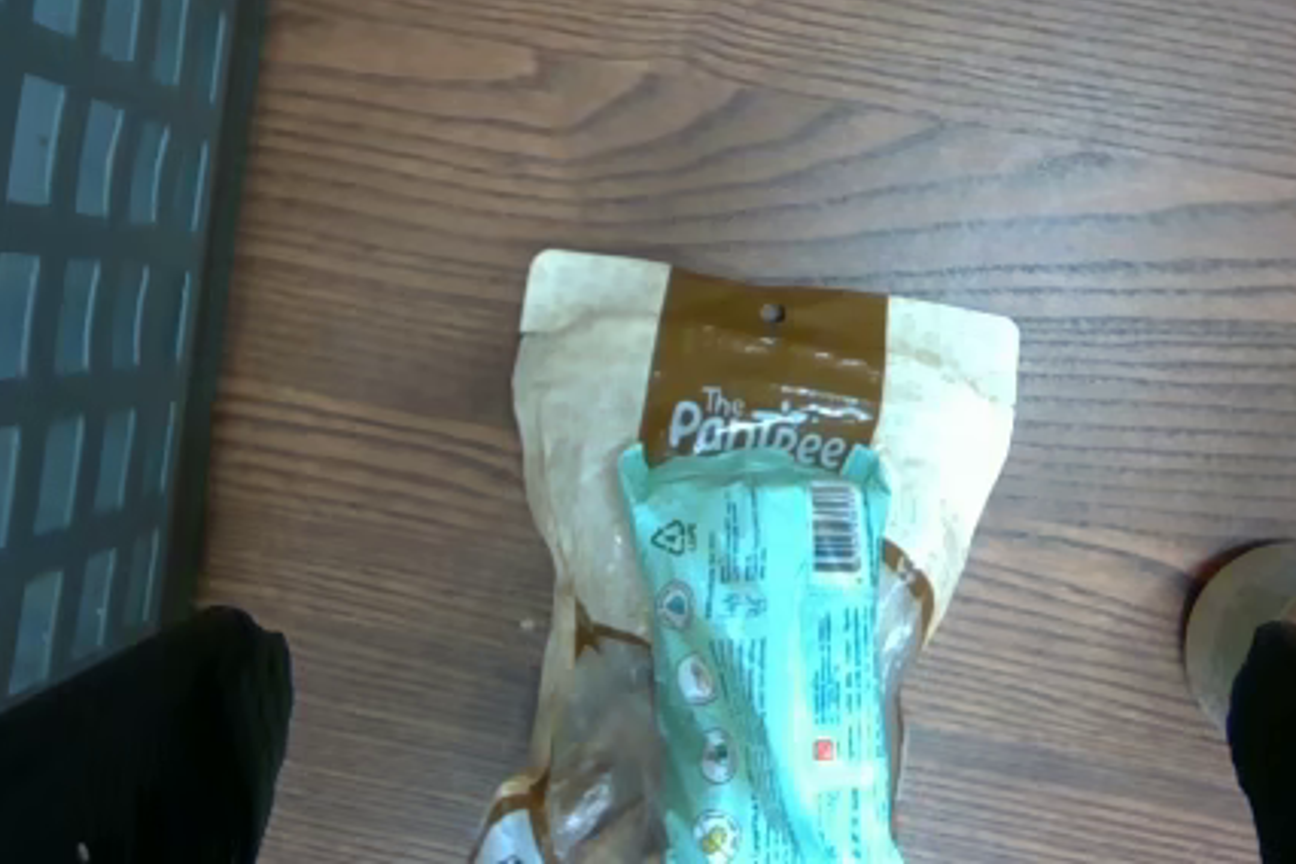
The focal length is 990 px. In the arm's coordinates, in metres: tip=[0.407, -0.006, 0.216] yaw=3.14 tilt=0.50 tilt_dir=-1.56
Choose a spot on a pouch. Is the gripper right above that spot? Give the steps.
Pouch: at (777, 378)
Spot straight below the gripper: (749, 466)
Offset right in the image: about 0.008 m
Offset up in the image: about 0.024 m
Image right, in the arm's axes = (cos(yaw), sin(yaw)) = (cos(3.14), sin(3.14)) = (-1.000, 0.002)
Image up, in the arm's axes = (-sin(yaw), cos(yaw)) = (-0.002, -1.000)
Move = offset right * image right + offset up * image up = 0.008 * (-1.000, 0.002) + 0.024 * (-0.002, -1.000) = (-0.008, -0.024) m
Target = tip + move = (0.407, -0.006) + (-0.008, -0.024) = (0.399, -0.030) m
Length of the move = sqrt((-0.008)^2 + (-0.024)^2) = 0.025 m
Lined up (within 0.02 m)? 0.025 >= 0.02, so no
